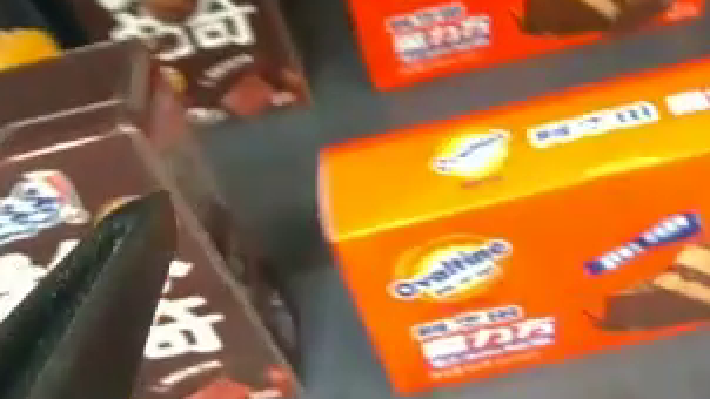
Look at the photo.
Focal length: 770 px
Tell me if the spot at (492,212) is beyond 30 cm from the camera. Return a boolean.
False

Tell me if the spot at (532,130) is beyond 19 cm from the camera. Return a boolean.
True

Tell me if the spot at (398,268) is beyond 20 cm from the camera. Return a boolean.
True

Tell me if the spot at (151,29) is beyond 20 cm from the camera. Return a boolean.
True

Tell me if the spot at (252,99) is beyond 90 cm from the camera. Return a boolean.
False

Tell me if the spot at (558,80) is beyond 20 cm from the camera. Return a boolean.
True

